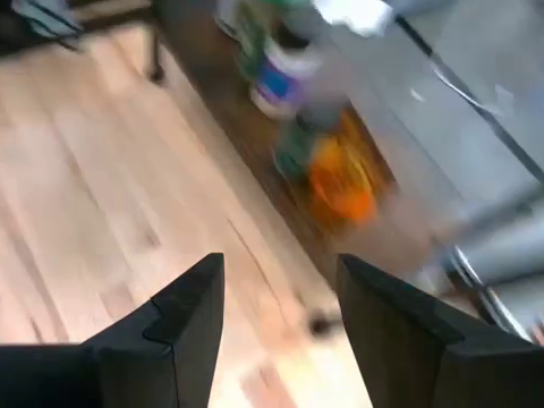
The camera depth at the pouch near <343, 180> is 0.330 m.
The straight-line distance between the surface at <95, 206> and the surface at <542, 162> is 1.889 m.
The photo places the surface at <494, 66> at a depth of 1.893 m.
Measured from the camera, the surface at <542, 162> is 1.682 m away.
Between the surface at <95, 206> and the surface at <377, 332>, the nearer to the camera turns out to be the surface at <377, 332>.
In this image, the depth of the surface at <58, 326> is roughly 0.374 m.
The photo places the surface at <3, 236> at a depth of 0.394 m.
